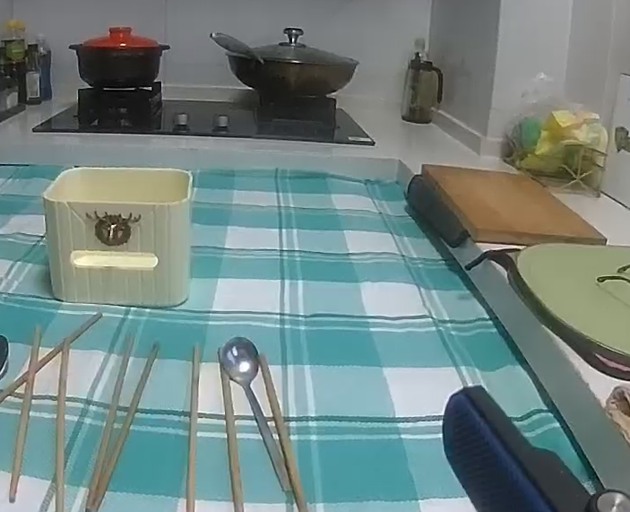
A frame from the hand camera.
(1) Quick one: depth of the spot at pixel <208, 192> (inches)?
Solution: It's 38.0 in away.
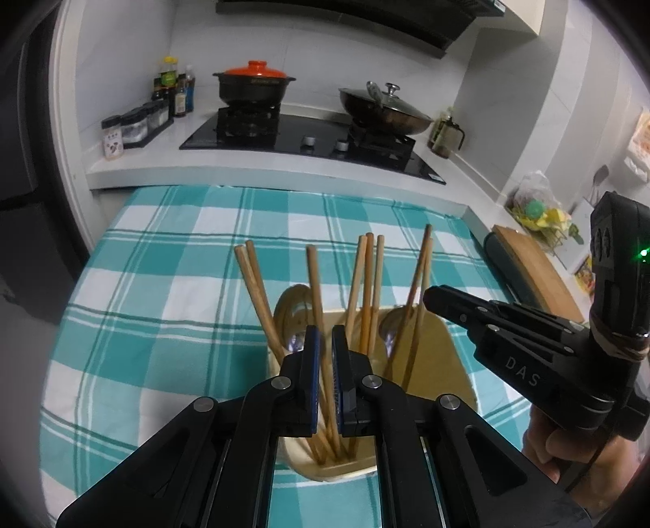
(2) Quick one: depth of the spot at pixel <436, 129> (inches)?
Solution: It's 37.2 in away.
